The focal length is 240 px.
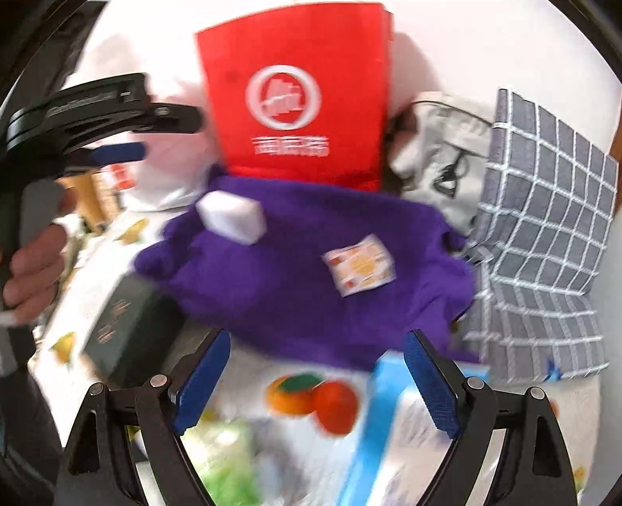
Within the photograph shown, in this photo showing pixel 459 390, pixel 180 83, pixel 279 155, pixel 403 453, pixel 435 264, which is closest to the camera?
pixel 459 390

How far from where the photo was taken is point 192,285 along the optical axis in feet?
0.875

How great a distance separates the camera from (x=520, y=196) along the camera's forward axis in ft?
0.567

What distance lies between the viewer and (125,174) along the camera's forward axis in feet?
0.942

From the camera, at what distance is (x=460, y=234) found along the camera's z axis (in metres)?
0.280

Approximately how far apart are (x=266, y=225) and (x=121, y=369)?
24.7 cm

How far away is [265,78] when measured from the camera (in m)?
0.228

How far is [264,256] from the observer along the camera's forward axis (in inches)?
11.44

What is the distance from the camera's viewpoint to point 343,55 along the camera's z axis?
190 mm

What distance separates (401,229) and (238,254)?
0.203 m

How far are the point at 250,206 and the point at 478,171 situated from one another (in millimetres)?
273

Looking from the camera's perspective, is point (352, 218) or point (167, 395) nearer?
point (167, 395)

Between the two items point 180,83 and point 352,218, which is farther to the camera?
point 180,83

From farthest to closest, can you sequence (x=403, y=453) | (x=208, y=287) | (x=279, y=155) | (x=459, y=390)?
(x=279, y=155) > (x=208, y=287) > (x=403, y=453) > (x=459, y=390)

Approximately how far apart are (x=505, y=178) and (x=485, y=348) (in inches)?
6.31

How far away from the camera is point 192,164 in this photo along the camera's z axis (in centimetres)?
33.3

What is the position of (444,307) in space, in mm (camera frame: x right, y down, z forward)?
(122, 49, 196)

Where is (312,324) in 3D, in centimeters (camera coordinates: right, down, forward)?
(0.1, 6.8, 22.6)

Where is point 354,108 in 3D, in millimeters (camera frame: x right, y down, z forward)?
(46, -160, 234)

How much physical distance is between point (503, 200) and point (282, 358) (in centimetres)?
26.4

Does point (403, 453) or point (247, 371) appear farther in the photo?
point (247, 371)

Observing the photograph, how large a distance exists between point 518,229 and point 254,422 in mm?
326

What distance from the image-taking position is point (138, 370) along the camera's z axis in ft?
0.556
